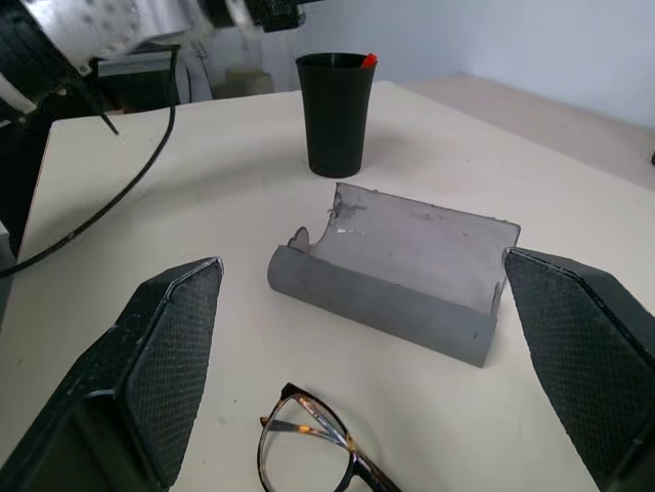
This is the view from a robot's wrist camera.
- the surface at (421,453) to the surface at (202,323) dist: 15.5 cm
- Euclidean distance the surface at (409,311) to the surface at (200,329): 18.2 cm
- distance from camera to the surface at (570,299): 7.5 cm
